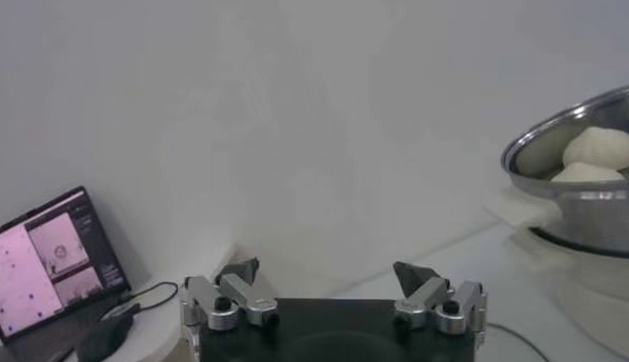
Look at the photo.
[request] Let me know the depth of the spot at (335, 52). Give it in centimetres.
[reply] 64.8 centimeters
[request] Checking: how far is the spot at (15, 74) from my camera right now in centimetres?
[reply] 70.0 centimeters
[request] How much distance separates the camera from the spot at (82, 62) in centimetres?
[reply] 68.5 centimeters
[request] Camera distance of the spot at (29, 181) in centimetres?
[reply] 75.4 centimeters
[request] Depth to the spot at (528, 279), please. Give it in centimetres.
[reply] 53.2 centimeters
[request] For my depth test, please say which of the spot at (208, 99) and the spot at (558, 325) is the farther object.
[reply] the spot at (208, 99)
